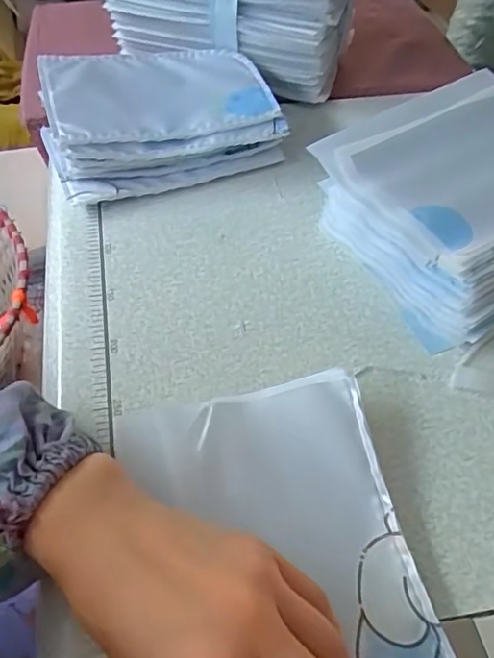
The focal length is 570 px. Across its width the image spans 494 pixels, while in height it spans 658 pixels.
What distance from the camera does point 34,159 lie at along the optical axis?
1.195 m

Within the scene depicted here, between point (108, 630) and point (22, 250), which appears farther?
point (22, 250)

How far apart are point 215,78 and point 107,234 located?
0.196 metres

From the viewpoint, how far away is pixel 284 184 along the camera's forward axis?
0.533 metres

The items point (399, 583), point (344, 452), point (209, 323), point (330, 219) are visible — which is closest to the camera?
point (399, 583)

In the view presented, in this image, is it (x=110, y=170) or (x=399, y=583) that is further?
(x=110, y=170)

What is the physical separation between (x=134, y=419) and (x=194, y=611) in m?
0.164

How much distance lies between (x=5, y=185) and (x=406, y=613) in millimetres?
1181

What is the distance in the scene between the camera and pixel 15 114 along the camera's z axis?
56.12 inches

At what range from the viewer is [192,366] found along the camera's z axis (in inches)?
16.07

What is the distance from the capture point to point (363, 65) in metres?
0.652

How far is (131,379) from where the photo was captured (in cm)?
39.9

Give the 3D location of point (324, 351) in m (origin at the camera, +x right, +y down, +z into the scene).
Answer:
(0.056, 0.016, 0.426)

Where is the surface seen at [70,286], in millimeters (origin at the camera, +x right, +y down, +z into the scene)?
(-141, -34, 445)

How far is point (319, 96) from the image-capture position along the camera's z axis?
23.94 inches

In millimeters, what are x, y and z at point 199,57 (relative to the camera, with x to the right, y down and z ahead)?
(-49, -282, 573)

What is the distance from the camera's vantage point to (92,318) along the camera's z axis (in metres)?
0.427

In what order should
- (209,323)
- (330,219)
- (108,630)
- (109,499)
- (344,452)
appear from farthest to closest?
(330,219) > (209,323) > (344,452) > (109,499) > (108,630)

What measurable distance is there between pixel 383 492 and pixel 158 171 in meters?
0.332

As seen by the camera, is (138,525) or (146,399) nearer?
(138,525)

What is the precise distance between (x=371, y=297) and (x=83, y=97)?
31.7 centimetres

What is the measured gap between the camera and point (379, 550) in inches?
13.22

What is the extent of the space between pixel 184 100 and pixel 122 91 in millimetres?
67
